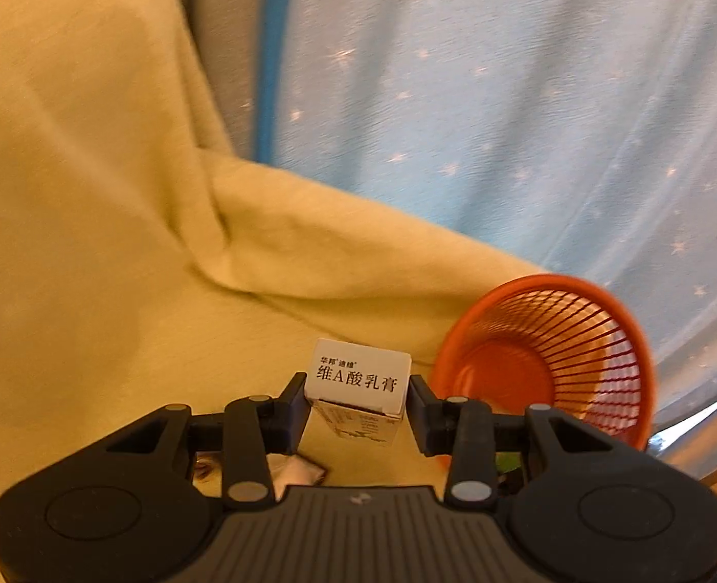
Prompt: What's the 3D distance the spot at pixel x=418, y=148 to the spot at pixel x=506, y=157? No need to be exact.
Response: About 10 cm.

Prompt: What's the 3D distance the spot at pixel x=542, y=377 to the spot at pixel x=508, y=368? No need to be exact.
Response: About 4 cm.

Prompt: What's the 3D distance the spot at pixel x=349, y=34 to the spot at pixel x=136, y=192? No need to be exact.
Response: About 25 cm.

